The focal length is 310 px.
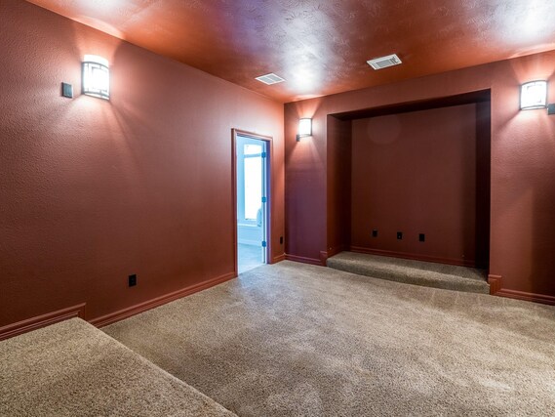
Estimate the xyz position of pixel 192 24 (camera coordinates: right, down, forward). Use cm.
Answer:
(-72, -157, 265)

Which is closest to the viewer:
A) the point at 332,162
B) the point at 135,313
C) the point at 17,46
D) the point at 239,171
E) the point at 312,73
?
the point at 17,46

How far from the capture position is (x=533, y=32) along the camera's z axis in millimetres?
2714

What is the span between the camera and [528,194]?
327cm

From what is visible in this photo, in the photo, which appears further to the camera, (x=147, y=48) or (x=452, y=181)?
(x=452, y=181)

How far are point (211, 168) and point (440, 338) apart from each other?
3.05 m

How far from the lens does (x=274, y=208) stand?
4.97 meters

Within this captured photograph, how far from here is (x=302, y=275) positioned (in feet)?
14.2

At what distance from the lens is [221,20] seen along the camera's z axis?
2551 mm

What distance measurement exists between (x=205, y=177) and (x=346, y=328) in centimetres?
238

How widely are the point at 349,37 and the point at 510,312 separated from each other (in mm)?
3140

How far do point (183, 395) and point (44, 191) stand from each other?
2000mm

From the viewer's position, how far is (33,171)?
2435 millimetres

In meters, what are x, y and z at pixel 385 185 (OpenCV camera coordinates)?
(1.79, -0.38, 4.97)

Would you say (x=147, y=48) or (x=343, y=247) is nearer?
(x=147, y=48)

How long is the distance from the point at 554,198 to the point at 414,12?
2.46 m

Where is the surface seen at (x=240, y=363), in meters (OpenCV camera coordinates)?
(-0.26, 1.11, 2.21)

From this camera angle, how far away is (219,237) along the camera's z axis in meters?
4.06

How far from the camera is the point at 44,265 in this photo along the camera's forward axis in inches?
99.1

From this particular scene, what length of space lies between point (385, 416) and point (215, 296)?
232 centimetres

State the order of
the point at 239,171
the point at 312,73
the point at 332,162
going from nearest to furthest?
1. the point at 312,73
2. the point at 332,162
3. the point at 239,171

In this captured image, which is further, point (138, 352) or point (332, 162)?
point (332, 162)

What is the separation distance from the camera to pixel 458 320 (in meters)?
2.86
